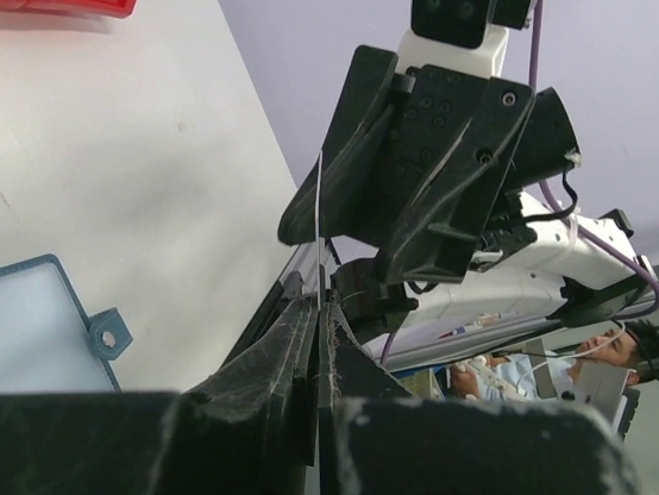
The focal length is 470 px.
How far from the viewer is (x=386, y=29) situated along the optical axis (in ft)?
2.273

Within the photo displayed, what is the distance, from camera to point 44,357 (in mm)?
233

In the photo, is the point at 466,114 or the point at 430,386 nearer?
the point at 466,114

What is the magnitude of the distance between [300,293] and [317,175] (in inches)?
17.25

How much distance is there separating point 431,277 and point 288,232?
0.241 feet

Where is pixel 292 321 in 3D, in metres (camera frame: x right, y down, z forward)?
(-0.010, 0.019, 0.117)

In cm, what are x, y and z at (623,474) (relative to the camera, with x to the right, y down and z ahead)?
(1.9, 1.5, 3.0)

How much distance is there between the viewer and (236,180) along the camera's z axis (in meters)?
0.562

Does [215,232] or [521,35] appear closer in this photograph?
[215,232]

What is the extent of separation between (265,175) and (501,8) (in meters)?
0.472

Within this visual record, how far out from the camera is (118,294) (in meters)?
0.321

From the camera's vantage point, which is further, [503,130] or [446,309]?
[446,309]

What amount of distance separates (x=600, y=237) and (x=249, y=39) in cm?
57.5

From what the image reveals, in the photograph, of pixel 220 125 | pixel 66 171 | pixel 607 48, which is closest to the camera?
pixel 66 171

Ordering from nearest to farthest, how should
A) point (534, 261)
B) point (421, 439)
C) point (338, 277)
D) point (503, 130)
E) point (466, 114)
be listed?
1. point (421, 439)
2. point (503, 130)
3. point (466, 114)
4. point (534, 261)
5. point (338, 277)

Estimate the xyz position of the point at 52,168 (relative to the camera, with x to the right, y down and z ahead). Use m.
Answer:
(-0.181, -0.052, 0.299)

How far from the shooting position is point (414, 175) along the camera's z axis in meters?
0.236

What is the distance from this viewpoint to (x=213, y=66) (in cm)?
60.1

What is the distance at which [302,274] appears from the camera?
0.664 metres

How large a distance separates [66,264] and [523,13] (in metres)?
0.292

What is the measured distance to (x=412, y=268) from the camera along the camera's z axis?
19.7cm

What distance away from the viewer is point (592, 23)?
2.047 ft
